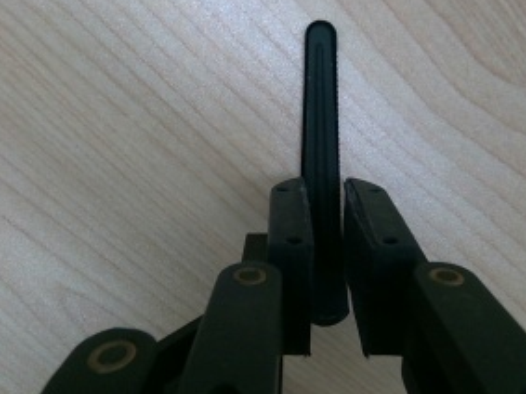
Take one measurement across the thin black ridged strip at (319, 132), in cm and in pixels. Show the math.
Actual size: about 7.8 cm
Opposite edges: (315, 21), (327, 324)
Size in the image = sqrt((327 - 315)^2 + (324 - 21)^2) = 303 px
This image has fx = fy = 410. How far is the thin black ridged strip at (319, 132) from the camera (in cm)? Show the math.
Distance from the camera = focal length * actual size / size in the image = 410 * 7.8 / 303 = 10.6 cm
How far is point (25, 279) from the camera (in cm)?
10.9
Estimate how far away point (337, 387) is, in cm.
12.1
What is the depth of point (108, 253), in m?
0.110
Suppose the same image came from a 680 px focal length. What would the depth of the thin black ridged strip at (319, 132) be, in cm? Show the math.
Distance from the camera = focal length * actual size / size in the image = 680 * 7.8 / 303 = 17.5 cm
